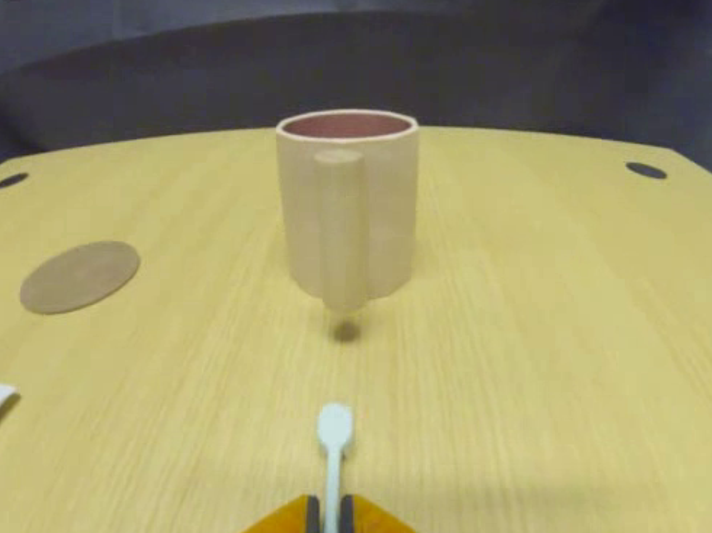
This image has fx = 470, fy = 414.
(1) Say the depth of the wooden table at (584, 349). [centimeters]
Solution: Roughly 21.0 centimeters from the viewpoint.
(2) Is the breadth of the tan cup smaller than 10 centimeters?
Solution: Yes.
(3) What's the depth to the pale green toothbrush in centimeters?
Solution: Somewhere near 16.1 centimeters.
(4) Work out which of the tan cup and the brown coaster is closer to the camera.
Solution: Looks like the tan cup.
